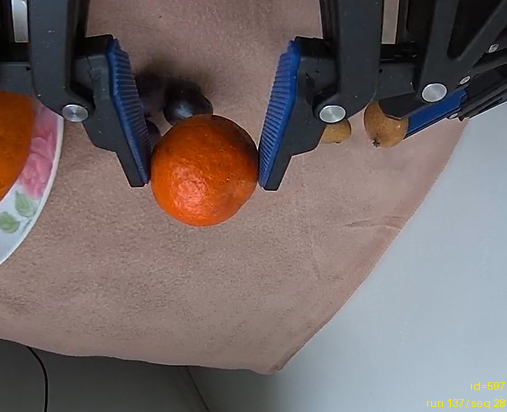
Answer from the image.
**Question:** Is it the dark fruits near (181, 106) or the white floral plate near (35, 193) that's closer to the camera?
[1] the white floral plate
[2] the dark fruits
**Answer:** [1]

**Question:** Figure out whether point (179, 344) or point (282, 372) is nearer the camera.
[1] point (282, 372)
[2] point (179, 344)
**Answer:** [2]

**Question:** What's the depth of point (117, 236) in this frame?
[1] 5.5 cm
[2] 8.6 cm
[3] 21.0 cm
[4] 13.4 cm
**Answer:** [3]

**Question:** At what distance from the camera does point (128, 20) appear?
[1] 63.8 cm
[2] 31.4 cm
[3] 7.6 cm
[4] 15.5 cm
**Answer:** [4]

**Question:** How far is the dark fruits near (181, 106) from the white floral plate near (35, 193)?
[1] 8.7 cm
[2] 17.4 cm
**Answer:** [1]

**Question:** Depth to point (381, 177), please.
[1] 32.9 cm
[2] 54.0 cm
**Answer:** [1]

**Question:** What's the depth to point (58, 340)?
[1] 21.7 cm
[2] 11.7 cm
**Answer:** [1]

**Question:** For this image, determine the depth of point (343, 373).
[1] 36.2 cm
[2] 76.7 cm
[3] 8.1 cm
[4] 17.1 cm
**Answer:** [1]

